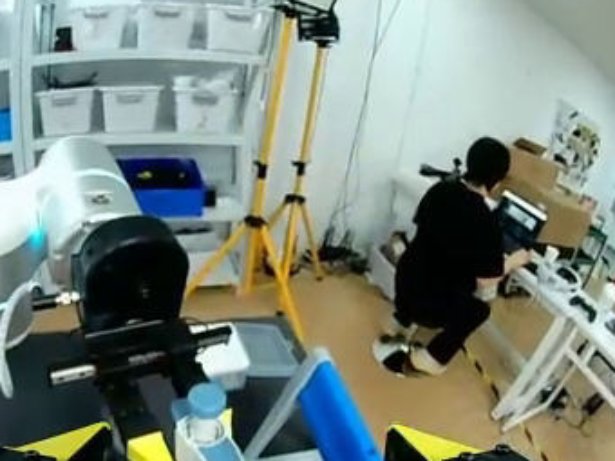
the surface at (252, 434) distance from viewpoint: 23.3 inches
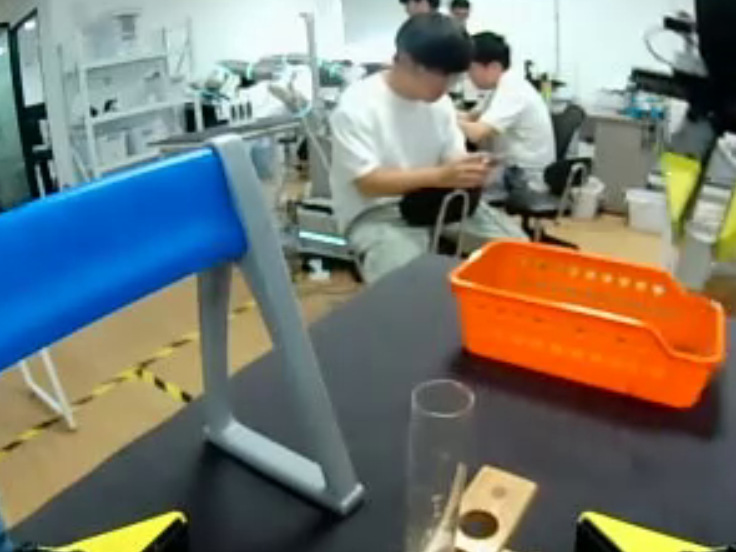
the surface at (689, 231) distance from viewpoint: 8.0 inches
